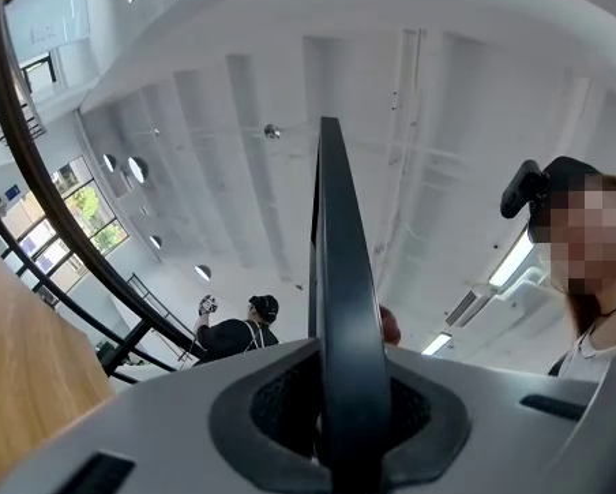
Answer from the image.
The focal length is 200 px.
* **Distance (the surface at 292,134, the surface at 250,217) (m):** 2.6
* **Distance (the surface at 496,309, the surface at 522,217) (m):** 1.3
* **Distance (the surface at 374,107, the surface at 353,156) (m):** 0.7
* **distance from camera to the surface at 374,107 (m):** 2.1
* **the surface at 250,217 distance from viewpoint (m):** 5.0
